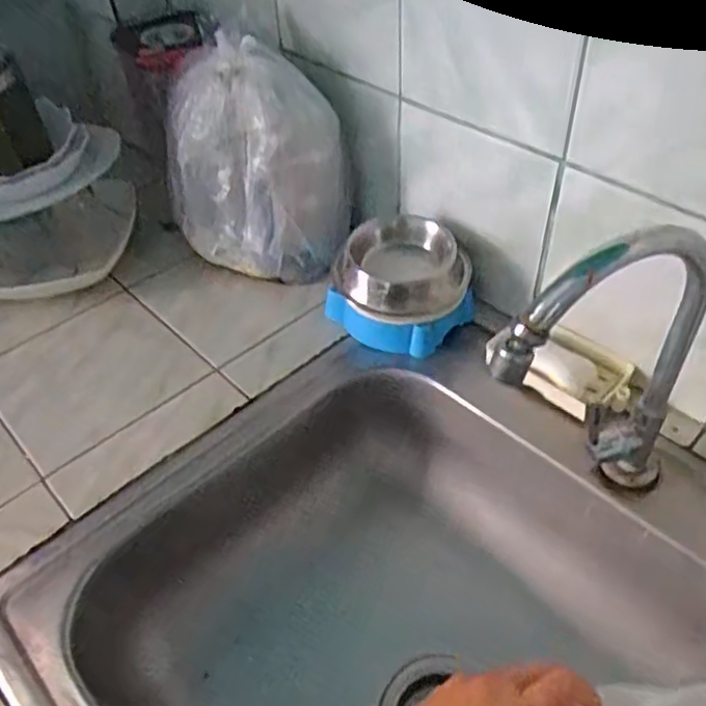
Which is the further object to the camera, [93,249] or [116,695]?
[93,249]

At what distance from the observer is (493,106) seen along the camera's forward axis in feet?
2.015

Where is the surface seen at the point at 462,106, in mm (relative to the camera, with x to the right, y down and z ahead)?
(106, -238, 641)

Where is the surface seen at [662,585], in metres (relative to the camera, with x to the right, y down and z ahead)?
(0.263, 0.197, 0.564)

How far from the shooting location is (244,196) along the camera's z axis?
0.746 metres

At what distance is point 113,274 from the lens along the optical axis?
82.9 cm

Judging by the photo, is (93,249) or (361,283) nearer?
(361,283)

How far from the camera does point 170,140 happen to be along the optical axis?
0.782 metres

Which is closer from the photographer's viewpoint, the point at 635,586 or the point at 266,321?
the point at 635,586

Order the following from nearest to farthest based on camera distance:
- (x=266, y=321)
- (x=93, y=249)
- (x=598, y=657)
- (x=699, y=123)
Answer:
(x=699, y=123) < (x=598, y=657) < (x=266, y=321) < (x=93, y=249)

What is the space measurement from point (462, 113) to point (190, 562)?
49.8cm

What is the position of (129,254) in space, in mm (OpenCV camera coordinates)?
(-291, -127, 863)

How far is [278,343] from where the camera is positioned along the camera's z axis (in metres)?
0.753

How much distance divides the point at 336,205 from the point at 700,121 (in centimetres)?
38.2

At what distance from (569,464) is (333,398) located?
0.241 m

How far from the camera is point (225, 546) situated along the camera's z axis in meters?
0.635

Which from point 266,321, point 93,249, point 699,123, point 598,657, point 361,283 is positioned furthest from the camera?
point 93,249

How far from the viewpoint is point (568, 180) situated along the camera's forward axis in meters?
0.595

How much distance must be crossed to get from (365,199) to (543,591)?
48.6 centimetres

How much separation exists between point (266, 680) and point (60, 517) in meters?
0.250

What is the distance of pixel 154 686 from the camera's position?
0.584 metres

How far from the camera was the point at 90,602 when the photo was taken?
1.823ft

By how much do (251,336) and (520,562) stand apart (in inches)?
14.71
